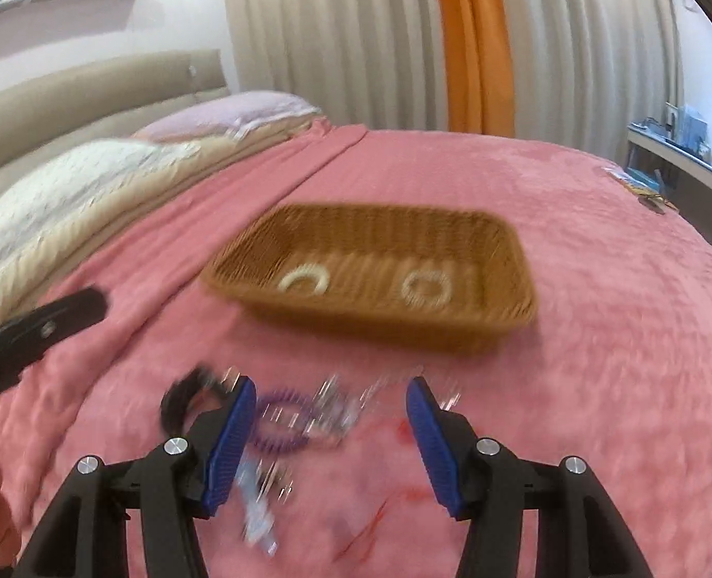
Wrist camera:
1. Estimate how far from the lens point (288,47) is. (in inches)
63.0 inches
2. the depth at the blue clip at (257,514), in inches?
5.6 inches
3. Using depth, how far is point (117,357) from the blue clip at (257,514), in inches?
9.4 inches
4. Estimate the camera's range to point (146,435). (in inches)
7.6 inches
5. How far away does point (270,169) sit from the point where this was shot, in inches?
30.1 inches
